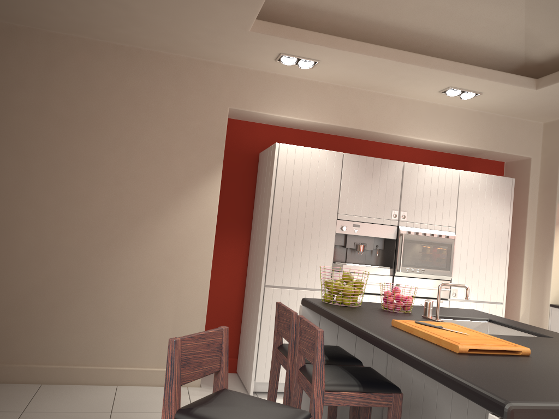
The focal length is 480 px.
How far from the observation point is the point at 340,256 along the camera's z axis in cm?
472

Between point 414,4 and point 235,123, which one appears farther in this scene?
point 235,123

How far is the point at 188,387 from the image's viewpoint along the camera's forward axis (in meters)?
4.35

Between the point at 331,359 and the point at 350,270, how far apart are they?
1692 mm

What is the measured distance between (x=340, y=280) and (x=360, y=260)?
157cm

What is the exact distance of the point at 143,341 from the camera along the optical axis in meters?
4.31

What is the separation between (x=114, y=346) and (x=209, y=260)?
1109mm

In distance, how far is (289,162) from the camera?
4.38 metres

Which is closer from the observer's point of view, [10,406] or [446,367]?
[446,367]

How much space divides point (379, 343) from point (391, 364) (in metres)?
1.36

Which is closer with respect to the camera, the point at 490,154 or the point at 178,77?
the point at 178,77

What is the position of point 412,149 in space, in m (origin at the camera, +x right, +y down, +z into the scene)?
(1.52, -0.65, 5.52)

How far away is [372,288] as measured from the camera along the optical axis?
456 cm

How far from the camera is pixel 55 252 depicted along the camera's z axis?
4.15 m

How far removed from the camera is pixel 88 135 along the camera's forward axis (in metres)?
4.24

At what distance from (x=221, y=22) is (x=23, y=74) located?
1825 mm

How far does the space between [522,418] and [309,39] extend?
10.5 feet

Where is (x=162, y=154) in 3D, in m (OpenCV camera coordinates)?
(-1.06, -0.47, 4.40)

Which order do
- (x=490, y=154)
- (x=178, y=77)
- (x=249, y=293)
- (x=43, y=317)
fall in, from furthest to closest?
(x=490, y=154), (x=249, y=293), (x=178, y=77), (x=43, y=317)

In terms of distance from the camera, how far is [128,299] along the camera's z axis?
429 centimetres

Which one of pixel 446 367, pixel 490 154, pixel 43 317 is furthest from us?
pixel 490 154

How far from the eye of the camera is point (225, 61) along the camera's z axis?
4529 millimetres

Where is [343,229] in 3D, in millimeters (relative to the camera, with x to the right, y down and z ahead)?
(589, 211, 4484)
